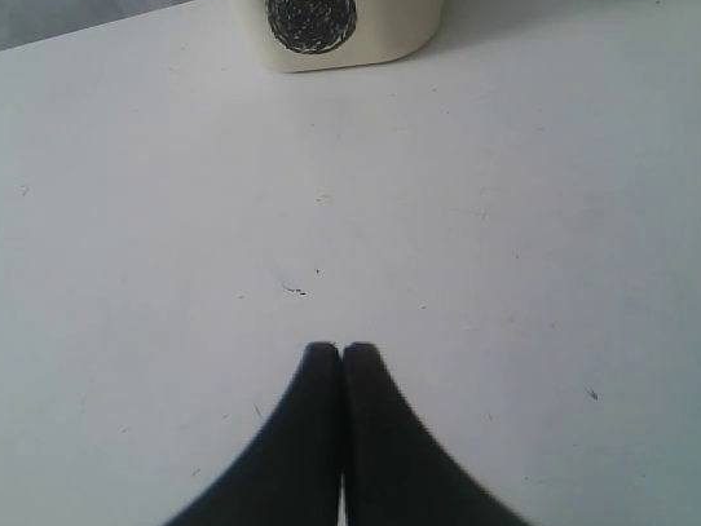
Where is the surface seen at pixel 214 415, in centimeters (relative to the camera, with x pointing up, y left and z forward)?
(-6.7, 6.0, 28.5)

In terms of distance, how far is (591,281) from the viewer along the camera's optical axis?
293mm

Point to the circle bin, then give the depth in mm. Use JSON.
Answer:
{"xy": [348, 35], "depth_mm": 457}

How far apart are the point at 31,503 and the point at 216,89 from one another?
339mm

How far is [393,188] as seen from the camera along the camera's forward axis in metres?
0.371

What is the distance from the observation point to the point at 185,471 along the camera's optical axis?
0.882ft

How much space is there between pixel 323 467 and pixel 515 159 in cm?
31.4

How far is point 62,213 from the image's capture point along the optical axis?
0.428 meters

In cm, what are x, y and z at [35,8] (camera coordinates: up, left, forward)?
(29.7, 36.8, 72.2)

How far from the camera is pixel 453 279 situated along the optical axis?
1.015ft

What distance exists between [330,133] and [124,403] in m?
0.219

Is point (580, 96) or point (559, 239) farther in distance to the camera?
point (580, 96)

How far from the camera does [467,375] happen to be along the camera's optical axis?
10.66 inches

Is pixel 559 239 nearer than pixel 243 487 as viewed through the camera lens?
No

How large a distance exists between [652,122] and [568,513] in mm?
235

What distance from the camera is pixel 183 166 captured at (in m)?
0.439

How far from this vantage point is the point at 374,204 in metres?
0.363

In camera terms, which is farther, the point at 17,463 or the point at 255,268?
the point at 255,268
